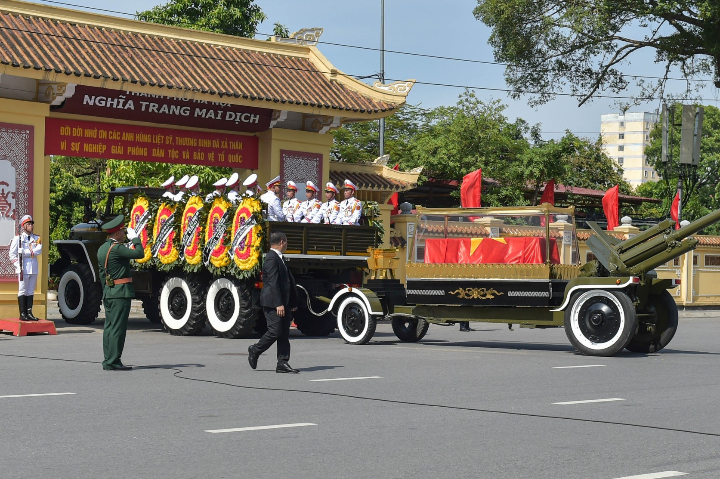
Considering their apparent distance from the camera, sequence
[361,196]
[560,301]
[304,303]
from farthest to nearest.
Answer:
[361,196] → [304,303] → [560,301]

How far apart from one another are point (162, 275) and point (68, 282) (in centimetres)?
305

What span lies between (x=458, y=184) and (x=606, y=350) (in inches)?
1258

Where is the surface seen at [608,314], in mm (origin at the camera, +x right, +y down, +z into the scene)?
(3692, 1120, 15111)

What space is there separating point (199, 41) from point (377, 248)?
7.36m

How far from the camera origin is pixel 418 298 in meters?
17.2

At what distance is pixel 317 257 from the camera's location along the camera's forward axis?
18224mm

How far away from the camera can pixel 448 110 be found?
49.6 meters

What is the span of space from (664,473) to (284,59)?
1927 cm

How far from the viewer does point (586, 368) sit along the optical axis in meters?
13.4

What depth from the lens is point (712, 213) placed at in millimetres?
15489

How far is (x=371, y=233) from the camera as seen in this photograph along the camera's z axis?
751 inches

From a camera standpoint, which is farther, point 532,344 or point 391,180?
point 391,180

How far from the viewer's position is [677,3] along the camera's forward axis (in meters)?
33.2

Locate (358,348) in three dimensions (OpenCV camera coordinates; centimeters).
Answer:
(-2, 178, 1656)

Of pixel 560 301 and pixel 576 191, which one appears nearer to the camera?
pixel 560 301

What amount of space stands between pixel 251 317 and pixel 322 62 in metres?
8.86

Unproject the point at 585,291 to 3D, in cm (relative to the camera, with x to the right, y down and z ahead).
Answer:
(342, 79, 1543)

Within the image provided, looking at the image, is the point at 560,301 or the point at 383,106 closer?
the point at 560,301

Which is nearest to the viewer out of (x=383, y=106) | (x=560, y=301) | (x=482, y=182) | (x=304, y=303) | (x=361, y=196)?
(x=560, y=301)

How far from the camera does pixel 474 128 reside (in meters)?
47.3

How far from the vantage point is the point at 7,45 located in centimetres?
1947

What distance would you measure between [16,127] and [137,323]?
5.47m
